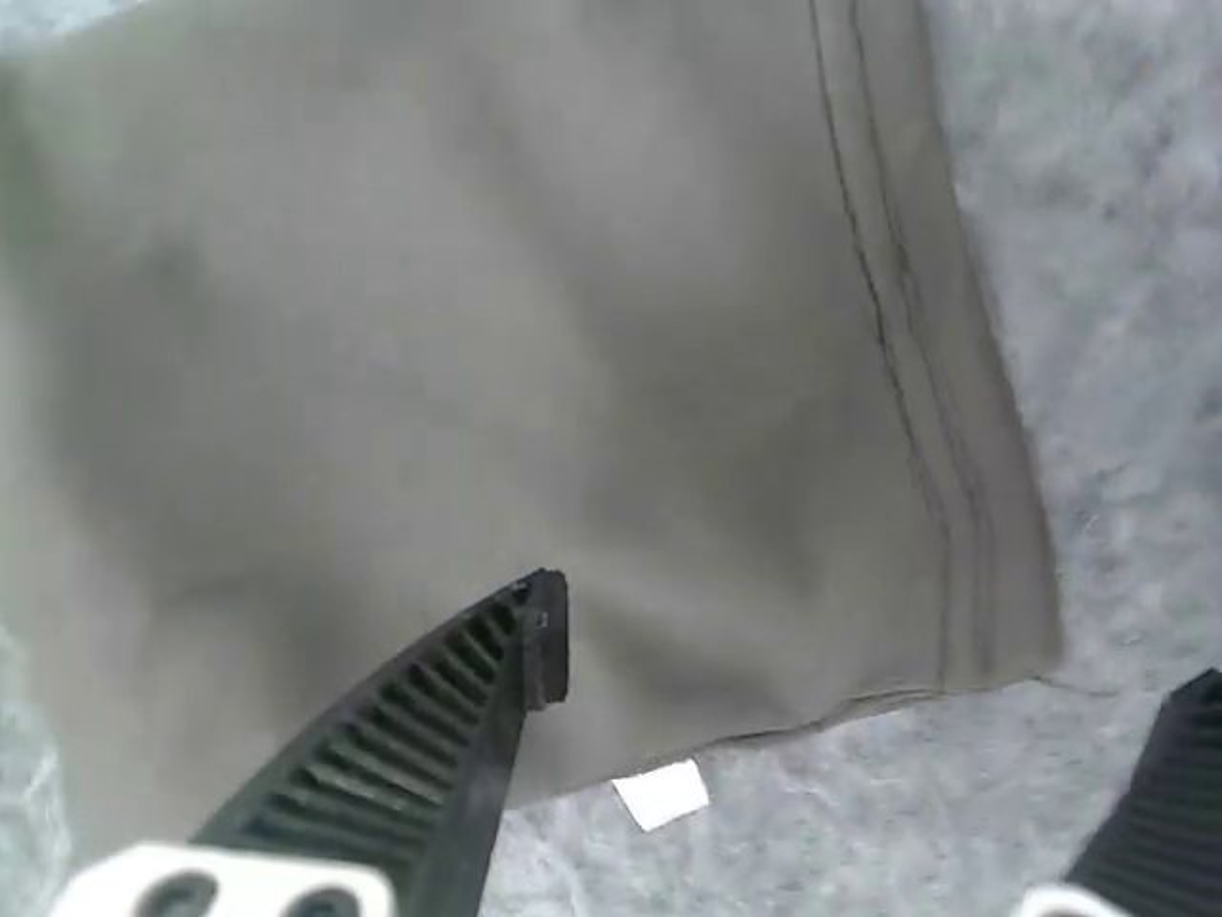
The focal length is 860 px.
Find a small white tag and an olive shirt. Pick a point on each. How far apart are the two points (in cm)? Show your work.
Small white tag: pixel (659, 793), depth ≈ 17.2 cm
Olive shirt: pixel (476, 344), depth ≈ 16.6 cm
Offset in the image plane ≈ 9.6 cm
Depth offset = 17.2 - 16.6 = 0.6 cm
Straight-line distance = √(offset in the image plane² + depth offset²) = √(9.6² + 0.6²) = 9.6 cm
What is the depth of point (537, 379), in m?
0.165
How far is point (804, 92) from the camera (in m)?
0.155
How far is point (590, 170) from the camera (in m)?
0.160
